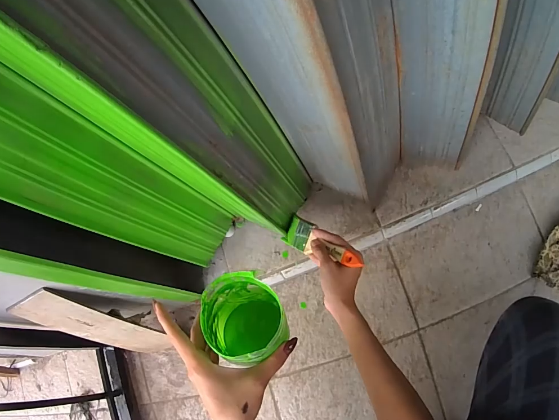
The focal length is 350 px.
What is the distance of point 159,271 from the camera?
2.043ft

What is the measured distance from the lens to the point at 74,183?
0.329 m

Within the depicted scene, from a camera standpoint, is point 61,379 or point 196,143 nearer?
point 196,143

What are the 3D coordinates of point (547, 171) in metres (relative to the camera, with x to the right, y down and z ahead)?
(0.529, -0.085, 0.531)

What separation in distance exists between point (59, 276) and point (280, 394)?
442 millimetres

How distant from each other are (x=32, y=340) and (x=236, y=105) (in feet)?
1.911

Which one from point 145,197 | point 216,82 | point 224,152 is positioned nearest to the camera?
point 216,82

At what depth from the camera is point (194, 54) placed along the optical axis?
0.906ft

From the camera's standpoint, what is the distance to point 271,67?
0.307 metres

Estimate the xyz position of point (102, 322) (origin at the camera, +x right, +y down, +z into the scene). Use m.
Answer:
(-0.292, 0.182, 0.497)

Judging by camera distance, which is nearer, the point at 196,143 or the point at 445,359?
the point at 196,143

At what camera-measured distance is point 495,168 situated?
21.60 inches

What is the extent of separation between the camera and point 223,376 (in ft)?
0.957

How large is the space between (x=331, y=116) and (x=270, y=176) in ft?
0.505

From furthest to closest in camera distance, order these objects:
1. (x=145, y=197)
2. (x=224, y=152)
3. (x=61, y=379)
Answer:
(x=61, y=379)
(x=145, y=197)
(x=224, y=152)

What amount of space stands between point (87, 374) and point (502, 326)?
892 mm

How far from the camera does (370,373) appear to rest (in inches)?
15.57

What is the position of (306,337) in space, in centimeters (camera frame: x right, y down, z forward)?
(5.0, 23.1, 60.3)

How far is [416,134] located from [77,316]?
60.3 centimetres

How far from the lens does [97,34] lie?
19.0 centimetres

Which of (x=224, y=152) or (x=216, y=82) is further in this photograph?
(x=224, y=152)

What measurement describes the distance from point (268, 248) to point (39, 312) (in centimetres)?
42.2

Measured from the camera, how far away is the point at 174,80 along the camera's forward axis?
268 millimetres
